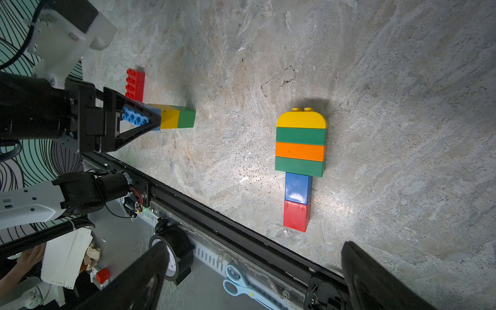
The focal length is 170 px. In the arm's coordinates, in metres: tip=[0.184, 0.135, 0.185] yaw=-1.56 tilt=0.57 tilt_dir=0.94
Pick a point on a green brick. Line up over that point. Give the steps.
Green brick: at (303, 167)
Where the gripper would land: (307, 180)
Gap right in the picture ≈ -0.005 m
Gap up in the picture ≈ 0.016 m
Picture right, in the arm's axes = (cos(yaw), sin(yaw)) = (cos(-1.56), sin(-1.56)) = (0.011, -1.000)
Picture up, in the arm's axes = (-sin(yaw), cos(yaw)) = (1.000, 0.011)
Move = gap right × picture right + gap up × picture up = -0.005 × (0.011, -1.000) + 0.016 × (1.000, 0.011) = (0.016, 0.005) m
New position = tip + move = (0.184, 0.135) + (0.016, 0.005) = (0.200, 0.140) m
Distance to move = √(0.016² + 0.005²) = 0.017 m
Lined up to begin with (within 0.02 m)? 0.017 < 0.02, so yes
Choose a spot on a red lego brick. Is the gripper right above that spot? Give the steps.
Red lego brick: at (297, 211)
Where the gripper would land: (307, 180)
Gap right in the picture ≈ -0.011 m
Gap up in the picture ≈ -0.044 m
Picture right, in the arm's axes = (cos(yaw), sin(yaw)) = (cos(-1.56), sin(-1.56)) = (0.011, -1.000)
Picture up, in the arm's axes = (-sin(yaw), cos(yaw)) = (1.000, 0.011)
Move = gap right × picture right + gap up × picture up = -0.011 × (0.011, -1.000) + (-0.044) × (1.000, 0.011) = (-0.044, 0.011) m
New position = tip + move = (0.184, 0.135) + (-0.044, 0.011) = (0.140, 0.146) m
Distance to move = √((-0.044)² + 0.011²) = 0.045 m
Lined up (within 0.02 m)? 0.045 ≥ 0.02, so no
